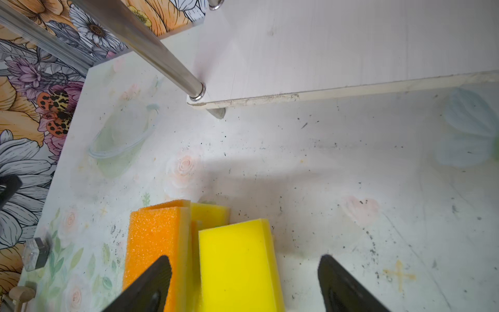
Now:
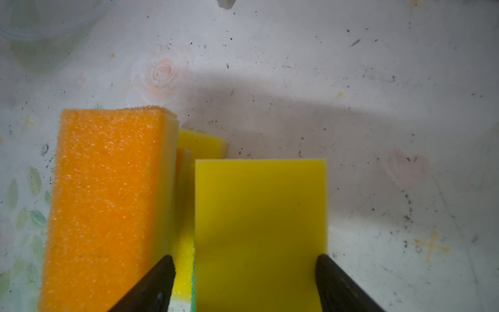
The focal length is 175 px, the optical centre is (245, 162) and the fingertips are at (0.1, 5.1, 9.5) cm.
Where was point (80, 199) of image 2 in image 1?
[139, 263]
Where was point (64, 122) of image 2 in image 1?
[132, 219]
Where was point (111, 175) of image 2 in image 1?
[154, 246]
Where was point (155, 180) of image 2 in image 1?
[176, 247]
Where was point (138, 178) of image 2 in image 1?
[168, 246]
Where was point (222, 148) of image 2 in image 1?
[225, 213]
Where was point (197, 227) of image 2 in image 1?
[202, 279]
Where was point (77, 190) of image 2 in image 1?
[137, 257]
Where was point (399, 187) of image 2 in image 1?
[359, 225]
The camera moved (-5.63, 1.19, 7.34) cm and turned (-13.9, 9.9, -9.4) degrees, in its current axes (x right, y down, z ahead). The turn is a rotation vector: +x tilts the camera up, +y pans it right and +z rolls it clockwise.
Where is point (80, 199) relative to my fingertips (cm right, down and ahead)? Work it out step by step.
Match in image 1: (139, 263)
Lens distortion: small
Corrected for the turn = (139, 263) rotated by (13.9, -9.9, 9.4) degrees = (93, 201)
Disparity in x = 93 - 80 = 13 px
Pixels from centre = 93 - 245 = -152 px
Depth = (focal length * move right - pixels from centre * move ahead) / disparity = (175 * (-5.63) - (-152) * 7.34) / 13 = (-985.25 - (-1115.68)) / 13 = 130.43 / 13 = 10.0 cm
Right of the camera: about -9.4 cm
Down from the camera: about 1.9 cm
Offset = (right, down, depth) - fingertips = (-9.4, 1.9, 10.0) - (0.1, 5.1, 9.5) = (-9.5, -3.2, 0.5) cm
Between the fingers? no
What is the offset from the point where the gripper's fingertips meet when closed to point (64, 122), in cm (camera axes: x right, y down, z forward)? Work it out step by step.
Match in image 1: (132, 219)
Lens distortion: small, but non-square pixels can throw off triangulation
Depth by eye: about 10.8 cm
Right of the camera = (x - centre x) * depth / focal length = (64 - 245) * 10.8 / 175 = -11.2 cm
Down from the camera = (y - centre y) * depth / focal length = (122 - 162) * 10.8 / 175 = -2.5 cm
Offset = (right, down, depth) - fingertips = (-11.2, -2.5, 10.8) - (0.1, 5.1, 9.5) = (-11.3, -7.6, 1.3) cm
Between the fingers? no
